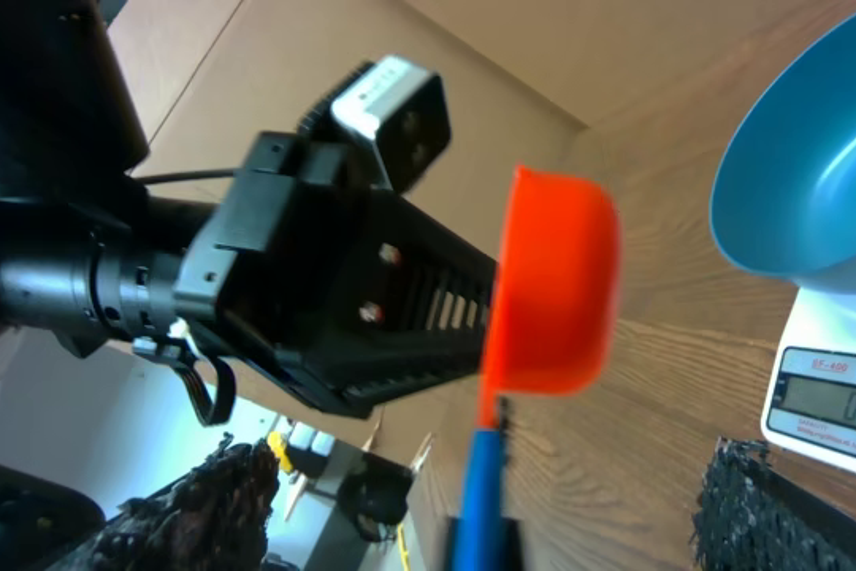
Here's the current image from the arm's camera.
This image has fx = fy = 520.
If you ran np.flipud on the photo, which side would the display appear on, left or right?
right
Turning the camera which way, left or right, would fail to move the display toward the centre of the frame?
left
